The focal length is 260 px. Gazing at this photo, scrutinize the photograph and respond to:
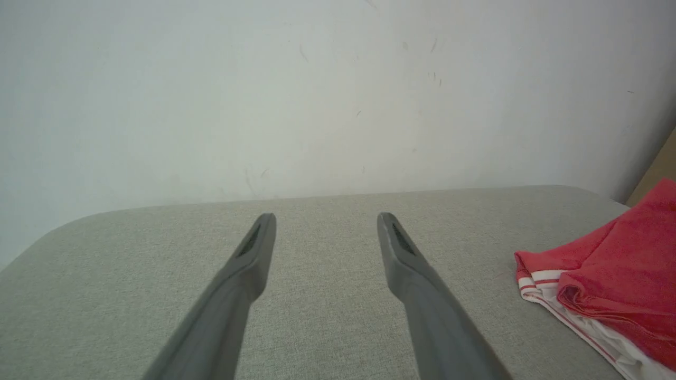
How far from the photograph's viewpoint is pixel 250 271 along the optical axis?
2.95 inches

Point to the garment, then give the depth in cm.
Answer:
(607, 285), 23.3 cm

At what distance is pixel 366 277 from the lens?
27.1 centimetres

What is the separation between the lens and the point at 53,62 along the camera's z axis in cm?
40.0

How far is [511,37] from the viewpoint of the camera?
1.801ft

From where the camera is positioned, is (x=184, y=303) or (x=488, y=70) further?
(x=488, y=70)

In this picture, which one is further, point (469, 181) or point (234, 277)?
point (469, 181)

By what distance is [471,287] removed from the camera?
0.863 ft

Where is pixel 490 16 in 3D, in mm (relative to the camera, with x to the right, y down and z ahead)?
(315, -340, 519)

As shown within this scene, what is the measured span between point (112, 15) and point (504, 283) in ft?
2.152

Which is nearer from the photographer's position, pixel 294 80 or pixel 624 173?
pixel 294 80

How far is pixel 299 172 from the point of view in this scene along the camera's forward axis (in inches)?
23.20

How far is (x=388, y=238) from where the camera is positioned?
8.6cm

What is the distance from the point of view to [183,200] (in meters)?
0.563

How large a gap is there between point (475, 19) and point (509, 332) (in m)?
0.562

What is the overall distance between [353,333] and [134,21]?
21.37 inches

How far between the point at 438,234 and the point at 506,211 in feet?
0.489

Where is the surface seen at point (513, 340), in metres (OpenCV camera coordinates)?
(0.150, 0.134, 0.215)
